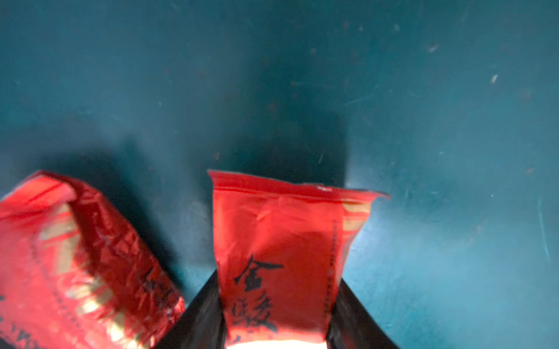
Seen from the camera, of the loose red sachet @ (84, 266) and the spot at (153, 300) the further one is the spot at (153, 300).
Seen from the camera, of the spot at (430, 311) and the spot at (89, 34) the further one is the spot at (430, 311).
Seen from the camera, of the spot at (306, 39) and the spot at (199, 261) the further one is the spot at (199, 261).
